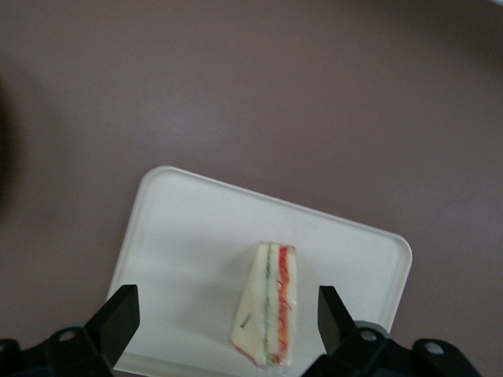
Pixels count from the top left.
1. In the wrist camera image, does the gripper need to move up or down to point straight at the sandwich?
down
2. Would you need to slide right to line up with the tray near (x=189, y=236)? Return a boolean.
false
3. Lateral offset direction of the sandwich relative to the TCP: left or right?
right
4. What is the remaining forward travel for the fingers to reach the sandwich (millimetres)?
roughly 164 millimeters
5. Please report the distance between the lens and the tray. Answer in millimetres.
roughly 391 millimeters
